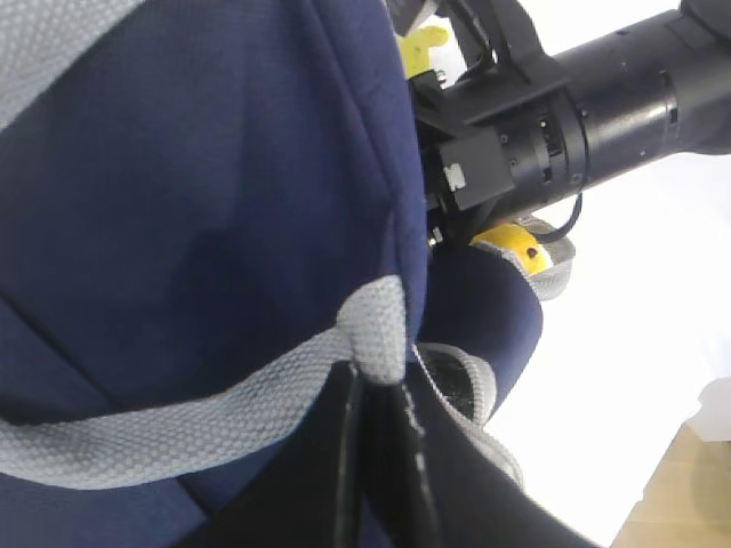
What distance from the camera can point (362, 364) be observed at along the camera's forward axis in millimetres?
107

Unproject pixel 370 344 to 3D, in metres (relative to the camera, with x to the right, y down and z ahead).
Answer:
(0.001, 0.017, 0.107)

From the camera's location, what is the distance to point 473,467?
0.079 meters

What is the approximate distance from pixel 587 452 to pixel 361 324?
0.932 feet

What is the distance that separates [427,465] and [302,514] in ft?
0.066

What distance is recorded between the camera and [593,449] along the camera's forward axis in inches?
13.37

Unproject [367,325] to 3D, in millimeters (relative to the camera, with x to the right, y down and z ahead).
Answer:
(0, 14, 108)

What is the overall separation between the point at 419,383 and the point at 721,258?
424mm

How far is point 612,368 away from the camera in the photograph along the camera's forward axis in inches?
14.24

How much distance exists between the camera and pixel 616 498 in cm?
34.0

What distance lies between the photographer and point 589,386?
0.349 m

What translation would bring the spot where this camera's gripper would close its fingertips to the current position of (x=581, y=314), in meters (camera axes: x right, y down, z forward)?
(0.137, 0.003, 0.244)

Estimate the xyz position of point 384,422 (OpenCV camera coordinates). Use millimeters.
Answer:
(3, 28, 96)

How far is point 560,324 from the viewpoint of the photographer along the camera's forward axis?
35.6cm

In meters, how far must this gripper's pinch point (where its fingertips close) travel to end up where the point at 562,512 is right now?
0.255

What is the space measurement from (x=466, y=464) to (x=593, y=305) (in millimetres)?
322

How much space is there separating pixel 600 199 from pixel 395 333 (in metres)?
0.339

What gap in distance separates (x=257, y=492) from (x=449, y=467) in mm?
26

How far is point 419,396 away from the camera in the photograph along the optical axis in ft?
0.326

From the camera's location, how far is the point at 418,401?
98 millimetres
